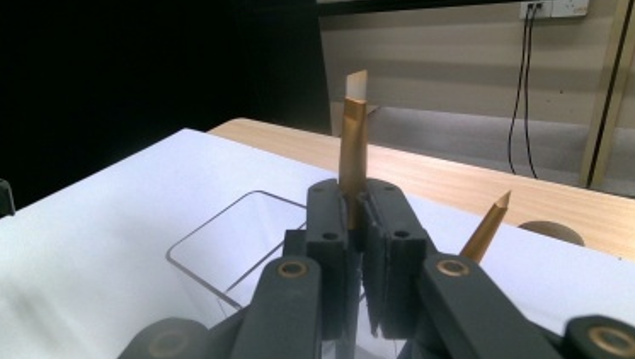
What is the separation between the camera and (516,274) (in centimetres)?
24.5

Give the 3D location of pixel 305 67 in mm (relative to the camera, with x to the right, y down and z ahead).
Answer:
(-43, -410, 1360)

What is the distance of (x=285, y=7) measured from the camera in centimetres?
128.4

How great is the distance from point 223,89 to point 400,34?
2.491 feet

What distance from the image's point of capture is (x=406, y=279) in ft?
0.247

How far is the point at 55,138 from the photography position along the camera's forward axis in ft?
3.801

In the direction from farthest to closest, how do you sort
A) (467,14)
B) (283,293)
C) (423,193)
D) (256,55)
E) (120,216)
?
(256,55) → (467,14) → (120,216) → (423,193) → (283,293)

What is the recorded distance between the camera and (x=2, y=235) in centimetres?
43.1

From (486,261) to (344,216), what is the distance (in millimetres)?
214

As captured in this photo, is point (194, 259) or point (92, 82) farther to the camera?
point (92, 82)

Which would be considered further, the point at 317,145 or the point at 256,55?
the point at 256,55

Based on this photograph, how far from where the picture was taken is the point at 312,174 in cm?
41.7

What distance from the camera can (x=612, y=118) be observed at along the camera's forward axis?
1146mm

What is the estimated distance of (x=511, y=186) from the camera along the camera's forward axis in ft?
1.184

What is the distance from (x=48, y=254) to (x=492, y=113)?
1384 millimetres

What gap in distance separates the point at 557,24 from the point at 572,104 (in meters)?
0.260

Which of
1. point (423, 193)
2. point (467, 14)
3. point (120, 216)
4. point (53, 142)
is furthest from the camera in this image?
point (467, 14)

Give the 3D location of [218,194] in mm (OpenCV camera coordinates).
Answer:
(-111, 17, 417)

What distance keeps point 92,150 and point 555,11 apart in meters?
1.512

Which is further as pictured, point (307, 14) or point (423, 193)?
point (307, 14)

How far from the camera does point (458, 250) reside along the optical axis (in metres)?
0.273

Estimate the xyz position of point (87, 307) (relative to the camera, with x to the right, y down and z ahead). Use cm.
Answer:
(-18.9, 10.5, 30.1)

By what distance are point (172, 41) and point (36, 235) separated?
1157 millimetres
